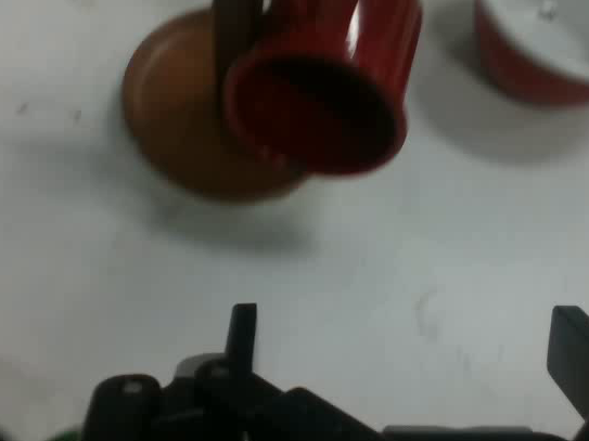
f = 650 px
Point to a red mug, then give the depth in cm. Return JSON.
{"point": [321, 93], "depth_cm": 39.9}
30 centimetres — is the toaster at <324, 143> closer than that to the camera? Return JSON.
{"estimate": null}
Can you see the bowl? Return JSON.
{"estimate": true}
